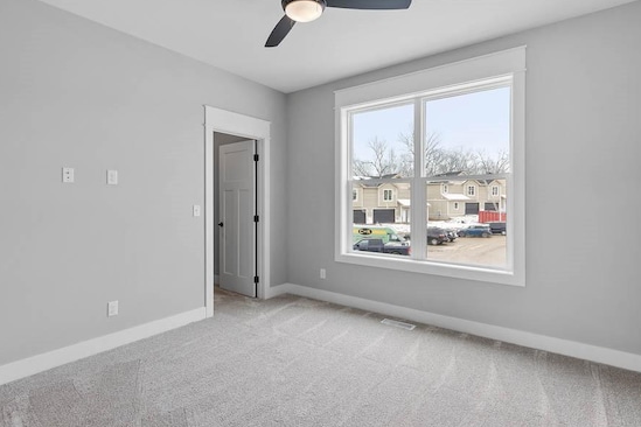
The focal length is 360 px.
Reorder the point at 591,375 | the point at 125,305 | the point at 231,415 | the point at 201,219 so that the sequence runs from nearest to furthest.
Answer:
1. the point at 231,415
2. the point at 591,375
3. the point at 125,305
4. the point at 201,219

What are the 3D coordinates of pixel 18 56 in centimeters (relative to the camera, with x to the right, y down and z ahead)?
(-216, -112, 247)

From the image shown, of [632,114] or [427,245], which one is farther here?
[427,245]

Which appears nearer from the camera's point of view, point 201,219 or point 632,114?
point 632,114

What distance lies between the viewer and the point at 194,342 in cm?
319

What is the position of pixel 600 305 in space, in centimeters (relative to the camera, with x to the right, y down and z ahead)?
(216, 70, 283)

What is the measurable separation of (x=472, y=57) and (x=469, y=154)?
904 mm

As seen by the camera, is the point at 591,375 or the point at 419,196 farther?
the point at 419,196

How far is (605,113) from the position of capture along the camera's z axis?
2.77 metres

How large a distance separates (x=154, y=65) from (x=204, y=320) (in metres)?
2.59

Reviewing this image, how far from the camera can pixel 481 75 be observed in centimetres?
330

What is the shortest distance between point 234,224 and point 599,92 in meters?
4.13

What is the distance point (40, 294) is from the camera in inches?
103

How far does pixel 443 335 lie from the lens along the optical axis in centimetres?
340

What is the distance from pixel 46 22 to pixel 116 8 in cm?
51

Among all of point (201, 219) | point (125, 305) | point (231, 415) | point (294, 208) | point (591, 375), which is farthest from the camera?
point (294, 208)

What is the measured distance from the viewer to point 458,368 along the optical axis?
276 cm

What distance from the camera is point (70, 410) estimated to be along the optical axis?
2140mm

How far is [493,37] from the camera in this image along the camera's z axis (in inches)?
127

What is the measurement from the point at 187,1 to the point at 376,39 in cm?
163

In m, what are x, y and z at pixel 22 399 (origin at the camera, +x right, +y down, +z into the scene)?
(-1.88, 1.17, 2.24)

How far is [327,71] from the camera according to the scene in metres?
4.02

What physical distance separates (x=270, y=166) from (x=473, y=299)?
2.80 m
